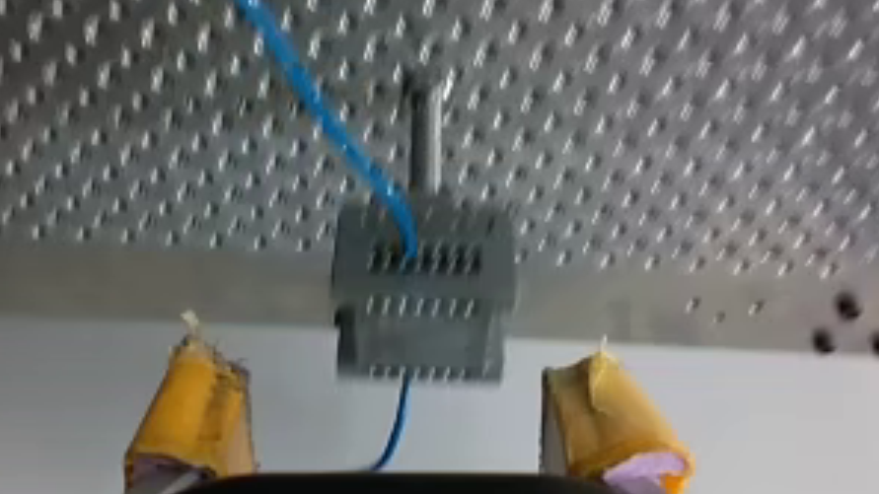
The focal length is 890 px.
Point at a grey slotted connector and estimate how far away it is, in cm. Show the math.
Pixel: (421, 309)
Edges: (337, 226), (512, 234)
Span in pixels = √((512 - 337)² + (234 - 226)²) = 175 px
Physical span ≈ 4.4 cm
Depth = focal length · physical span / span in pixels = 890 · 4.4 / 175 = 22.4 cm
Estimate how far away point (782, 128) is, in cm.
34.6
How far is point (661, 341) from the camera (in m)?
0.462
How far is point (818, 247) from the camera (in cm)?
40.0
